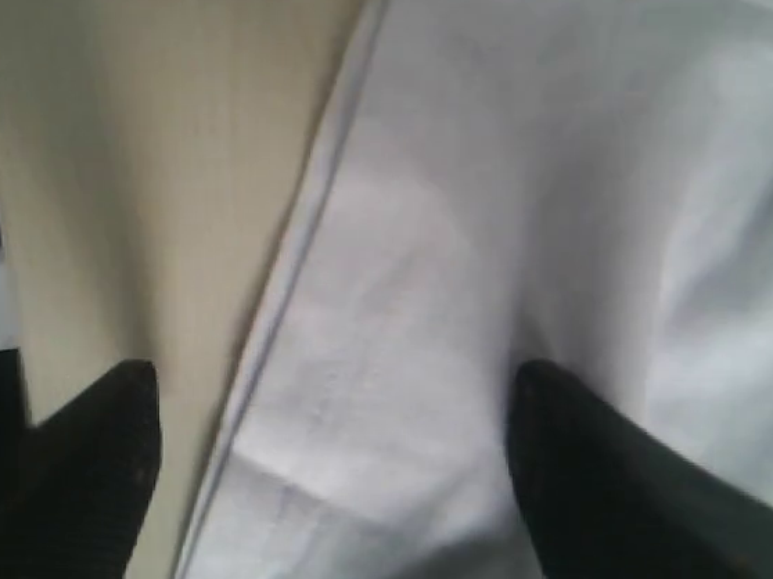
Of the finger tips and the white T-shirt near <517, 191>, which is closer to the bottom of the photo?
The finger tips are nearer the bottom of the photo than the white T-shirt near <517, 191>.
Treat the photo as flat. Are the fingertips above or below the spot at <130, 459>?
In the photo, the fingertips are above the spot at <130, 459>.
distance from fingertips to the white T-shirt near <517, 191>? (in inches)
The fingertips are 2.0 in from the white T-shirt near <517, 191>.
